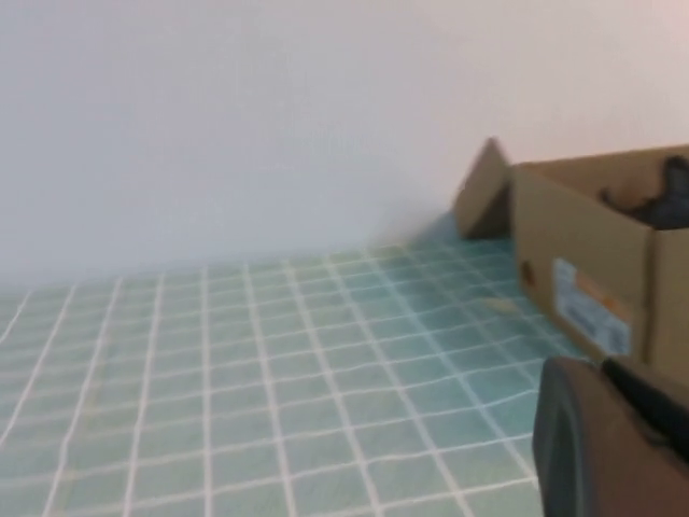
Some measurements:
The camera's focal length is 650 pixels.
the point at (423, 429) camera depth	43.9 cm
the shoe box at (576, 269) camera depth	50.3 cm
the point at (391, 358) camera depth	53.1 cm
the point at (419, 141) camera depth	75.7 cm
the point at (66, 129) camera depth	69.0 cm
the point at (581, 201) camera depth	48.0 cm
